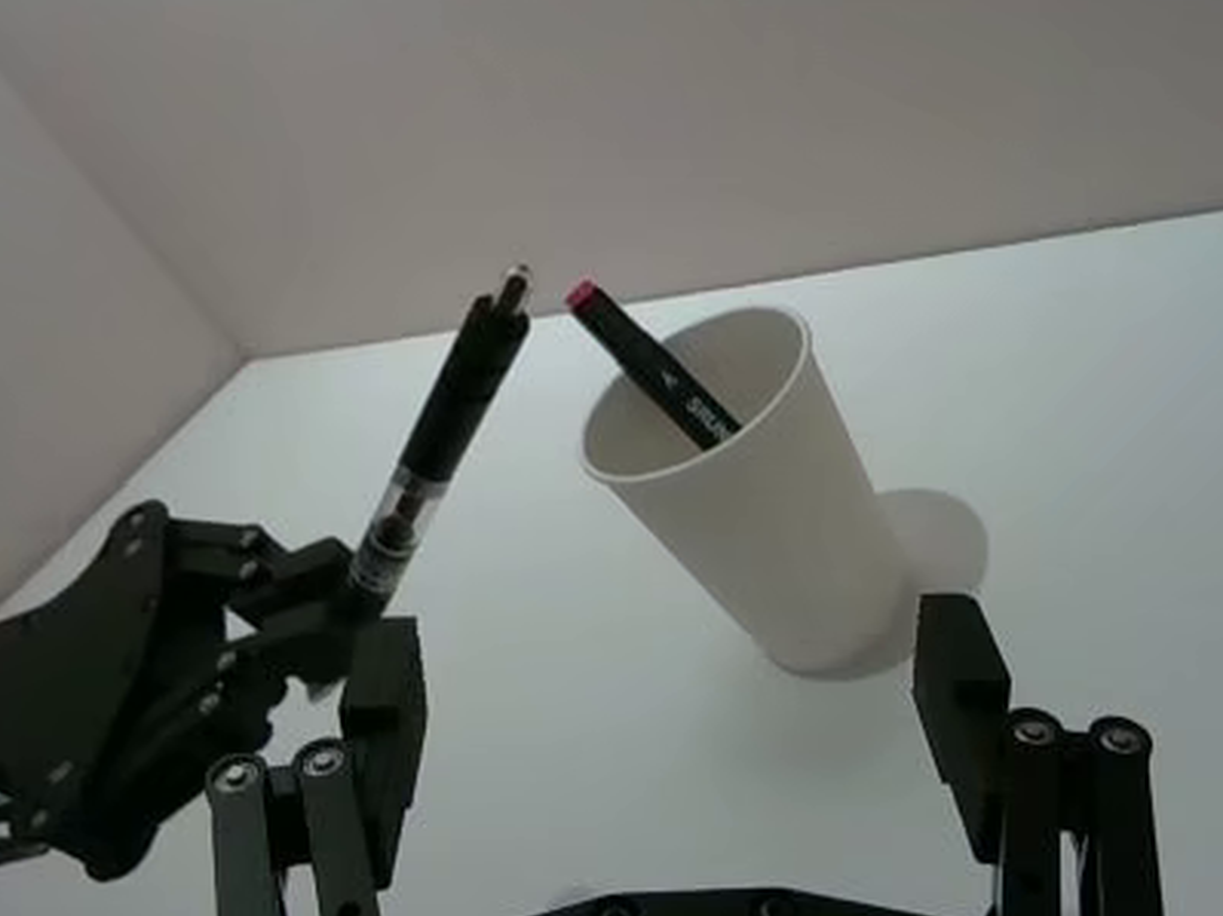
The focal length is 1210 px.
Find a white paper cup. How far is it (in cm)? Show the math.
Pixel: (773, 519)
Opposite edges: (688, 568), (841, 418)
Span in the image = sqrt((841 - 688)**2 + (568 - 418)**2) = 214 px
Actual span ~ 7.3 cm
Distance = focal length * actual span / span in the image = 1210 * 7.3 / 214 = 41.3 cm
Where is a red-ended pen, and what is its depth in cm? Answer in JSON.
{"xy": [636, 350], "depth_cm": 43.9}
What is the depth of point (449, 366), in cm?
23.4
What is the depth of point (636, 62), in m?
0.635
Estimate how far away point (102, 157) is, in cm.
95.6
